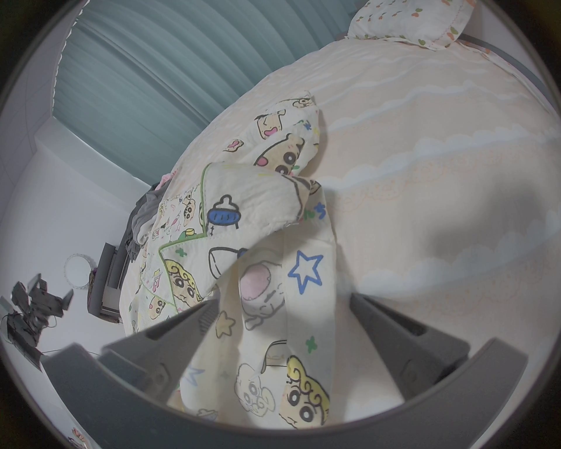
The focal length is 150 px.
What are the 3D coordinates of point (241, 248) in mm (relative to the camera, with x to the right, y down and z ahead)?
(-20, 12, 77)

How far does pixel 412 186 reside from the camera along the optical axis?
0.228 feet

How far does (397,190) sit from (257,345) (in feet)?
0.413

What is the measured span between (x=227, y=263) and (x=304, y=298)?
0.046 m

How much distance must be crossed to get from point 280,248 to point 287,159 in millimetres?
71

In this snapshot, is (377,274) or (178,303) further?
(178,303)

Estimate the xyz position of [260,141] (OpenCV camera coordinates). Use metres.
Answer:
(-0.021, -0.087, 0.145)

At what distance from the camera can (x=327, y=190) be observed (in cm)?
10.5

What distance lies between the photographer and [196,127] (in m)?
1.260

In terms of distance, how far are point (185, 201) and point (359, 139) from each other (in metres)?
0.341

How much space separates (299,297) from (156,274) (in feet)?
0.993

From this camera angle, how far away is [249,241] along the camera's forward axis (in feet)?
0.256

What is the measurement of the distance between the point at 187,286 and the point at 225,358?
60 millimetres

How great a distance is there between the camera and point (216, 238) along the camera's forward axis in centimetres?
8.1

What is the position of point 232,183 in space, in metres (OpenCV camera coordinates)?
(-0.028, -0.024, 0.084)

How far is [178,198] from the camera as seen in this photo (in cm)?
34.7

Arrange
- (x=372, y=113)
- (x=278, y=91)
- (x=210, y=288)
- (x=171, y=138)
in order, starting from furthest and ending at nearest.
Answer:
(x=171, y=138)
(x=278, y=91)
(x=372, y=113)
(x=210, y=288)

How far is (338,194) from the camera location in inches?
3.85

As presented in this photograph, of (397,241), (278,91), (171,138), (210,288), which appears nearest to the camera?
(397,241)

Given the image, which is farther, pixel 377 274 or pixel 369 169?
pixel 369 169

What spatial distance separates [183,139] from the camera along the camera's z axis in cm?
139.7

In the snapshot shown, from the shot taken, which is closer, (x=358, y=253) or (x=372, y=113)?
(x=358, y=253)

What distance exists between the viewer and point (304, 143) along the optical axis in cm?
11.7
